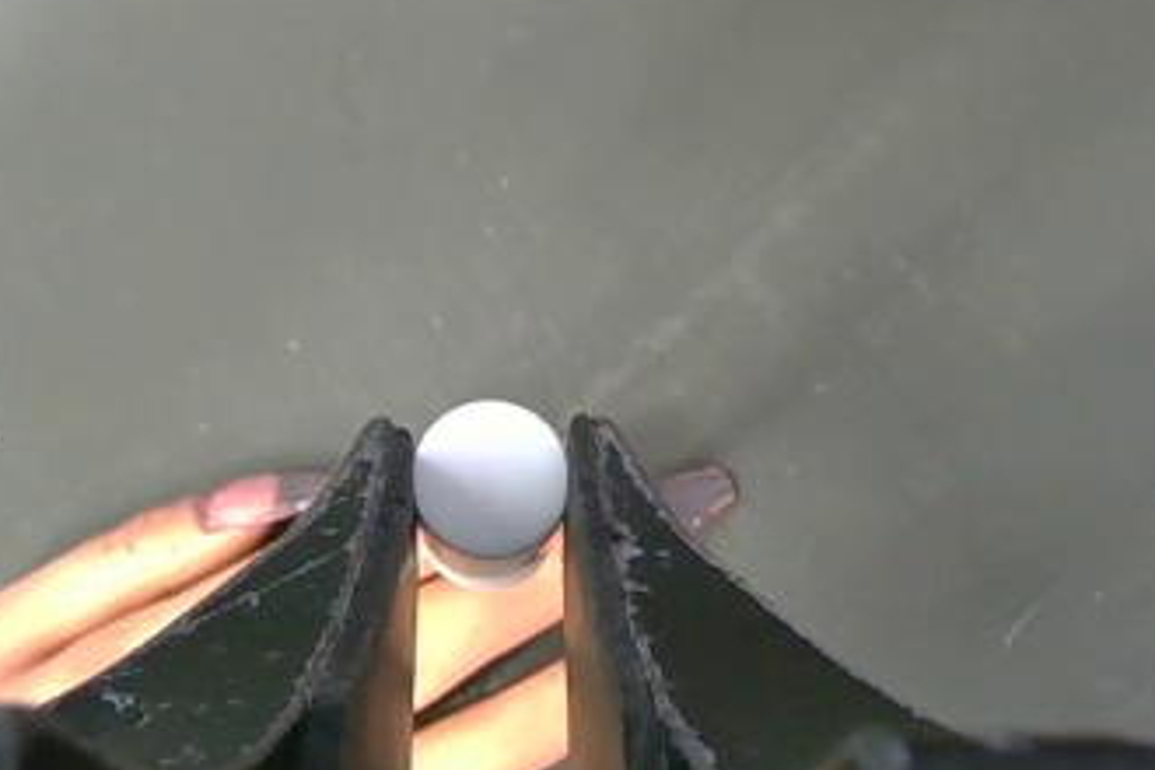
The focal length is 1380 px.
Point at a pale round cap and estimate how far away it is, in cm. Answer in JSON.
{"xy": [491, 477], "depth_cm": 13.3}
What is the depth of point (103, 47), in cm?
27.0
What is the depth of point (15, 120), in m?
0.277
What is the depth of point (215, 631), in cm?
9.0
